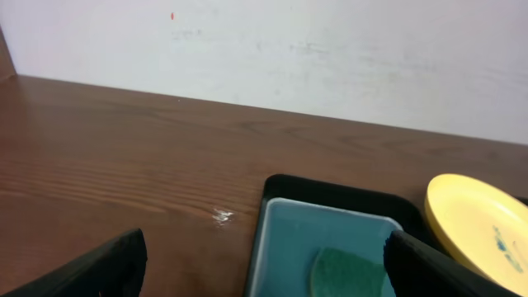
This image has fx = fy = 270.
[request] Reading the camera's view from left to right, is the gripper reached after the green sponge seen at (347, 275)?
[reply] No
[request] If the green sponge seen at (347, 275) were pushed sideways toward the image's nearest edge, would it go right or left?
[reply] Right
